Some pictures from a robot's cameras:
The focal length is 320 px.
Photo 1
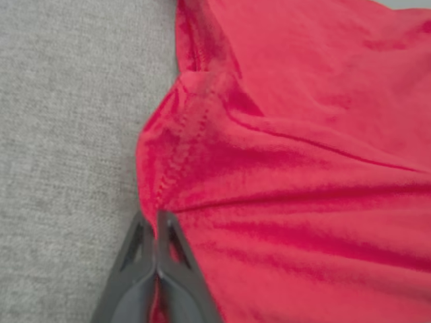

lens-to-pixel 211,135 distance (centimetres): 11.9
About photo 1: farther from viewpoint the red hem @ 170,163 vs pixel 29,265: red hem @ 170,163
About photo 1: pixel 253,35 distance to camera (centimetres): 18.2
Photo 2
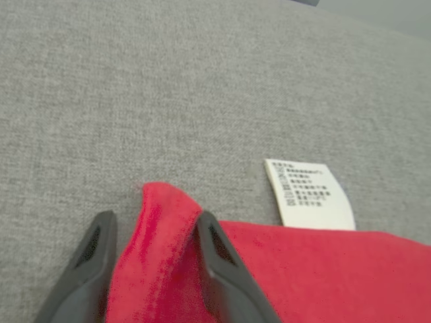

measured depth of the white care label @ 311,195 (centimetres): 12.7
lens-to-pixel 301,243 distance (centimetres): 11.6
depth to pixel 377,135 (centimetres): 17.5
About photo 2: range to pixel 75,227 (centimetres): 9.2
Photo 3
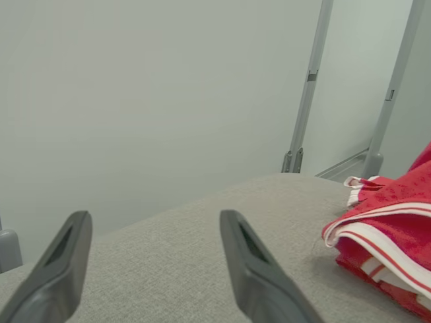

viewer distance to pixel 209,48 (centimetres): 79.0
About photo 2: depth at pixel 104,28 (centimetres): 15.0
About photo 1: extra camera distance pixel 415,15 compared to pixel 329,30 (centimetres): 4.5
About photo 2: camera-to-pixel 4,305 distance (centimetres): 7.3
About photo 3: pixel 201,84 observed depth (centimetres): 80.3
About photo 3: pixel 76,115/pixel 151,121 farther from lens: pixel 151,121
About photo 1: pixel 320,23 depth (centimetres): 21.6
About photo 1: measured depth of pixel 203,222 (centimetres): 10.5
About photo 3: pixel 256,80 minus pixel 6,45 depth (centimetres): 50.7
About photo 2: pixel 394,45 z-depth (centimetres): 26.2
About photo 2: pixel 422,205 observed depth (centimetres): 15.7
